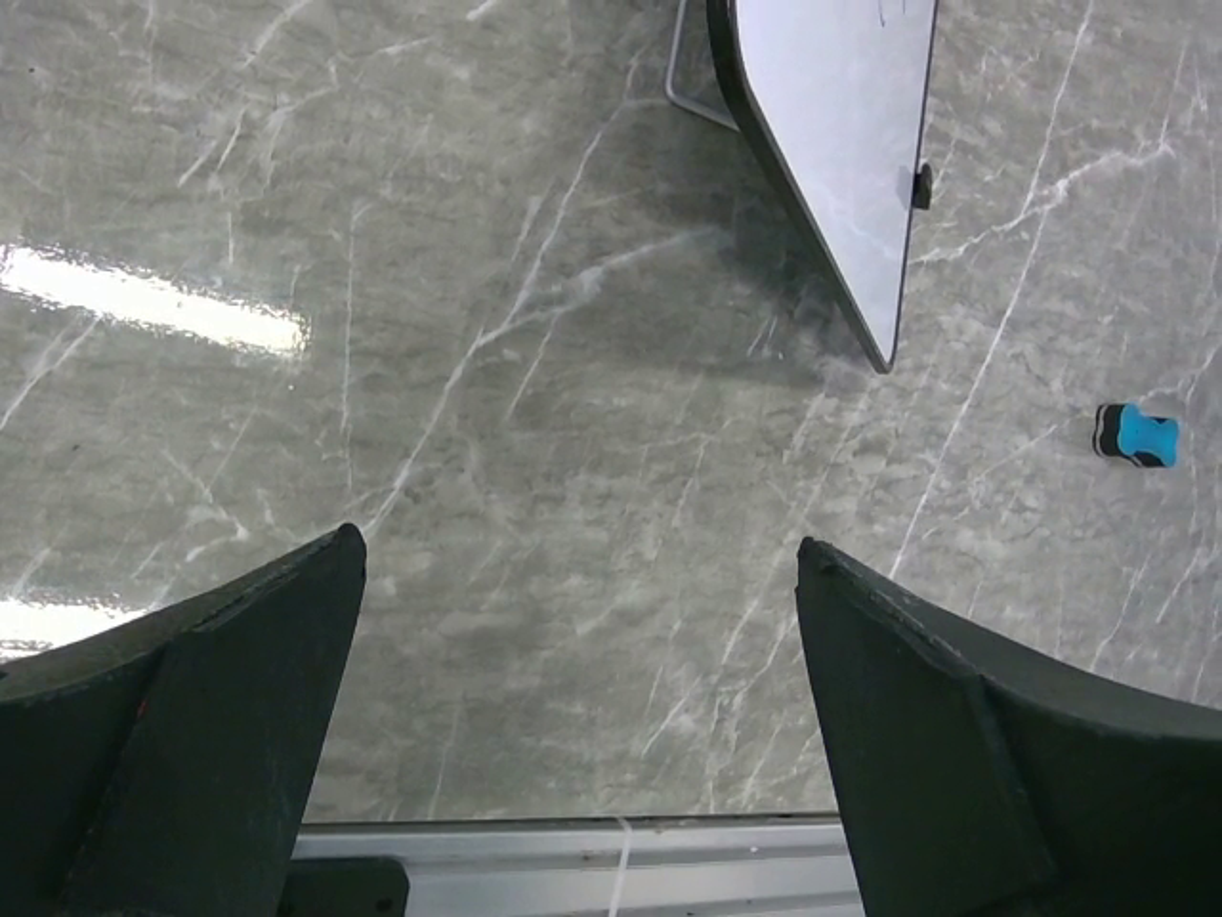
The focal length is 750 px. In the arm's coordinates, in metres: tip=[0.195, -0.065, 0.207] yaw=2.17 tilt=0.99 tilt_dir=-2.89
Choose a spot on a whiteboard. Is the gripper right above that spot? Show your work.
Whiteboard: at (825, 77)
Spot straight below the gripper: (389, 510)
Error right in the image ≈ 0.106 m
Error up in the image ≈ 0.144 m
Image right, in the arm's axes = (cos(yaw), sin(yaw)) = (cos(2.17), sin(2.17)) = (-0.564, 0.826)
Image up, in the arm's axes = (-sin(yaw), cos(yaw)) = (-0.826, -0.564)
Move = error right × image right + error up × image up = 0.106 × (-0.564, 0.826) + 0.144 × (-0.826, -0.564) = (-0.179, 0.006) m
Target = tip + move = (0.195, -0.065) + (-0.179, 0.006) = (0.016, -0.059) m
Distance to move = √((-0.179)² + 0.006²) = 0.179 m
Lined up (within 0.02 m)? 0.179 ≥ 0.02, so no
